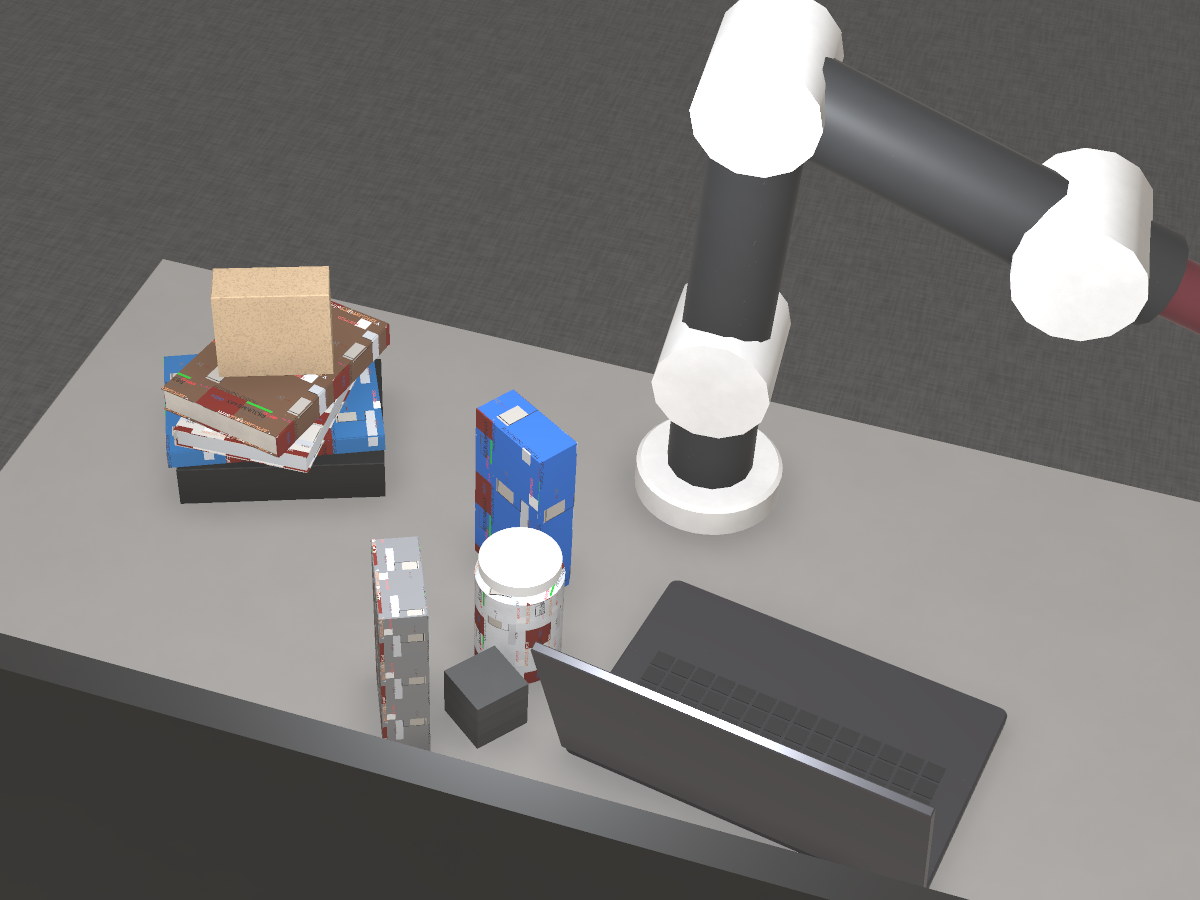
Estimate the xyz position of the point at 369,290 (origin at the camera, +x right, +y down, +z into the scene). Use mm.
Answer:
(-380, -263, 3340)

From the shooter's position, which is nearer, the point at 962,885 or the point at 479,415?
the point at 962,885

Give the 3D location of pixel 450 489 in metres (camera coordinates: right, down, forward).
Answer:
(-0.140, 0.037, 1.898)

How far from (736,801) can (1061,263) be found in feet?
1.587

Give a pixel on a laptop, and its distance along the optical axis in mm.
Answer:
(787, 707), 1708 mm

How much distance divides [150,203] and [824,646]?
6.769 ft

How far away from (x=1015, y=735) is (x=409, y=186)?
2.087 metres

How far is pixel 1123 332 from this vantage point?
335.4cm

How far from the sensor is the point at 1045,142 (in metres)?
3.751

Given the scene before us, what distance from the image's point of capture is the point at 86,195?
349.2 cm

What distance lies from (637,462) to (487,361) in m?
0.229

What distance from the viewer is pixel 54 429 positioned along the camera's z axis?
76.04 inches

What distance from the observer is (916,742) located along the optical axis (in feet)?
5.539

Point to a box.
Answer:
[272,321]

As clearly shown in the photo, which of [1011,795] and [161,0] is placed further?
[161,0]

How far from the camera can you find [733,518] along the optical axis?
1855 mm

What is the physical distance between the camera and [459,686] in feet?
5.444

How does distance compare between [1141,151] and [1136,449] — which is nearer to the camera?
[1136,449]

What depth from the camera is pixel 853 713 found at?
1.708m
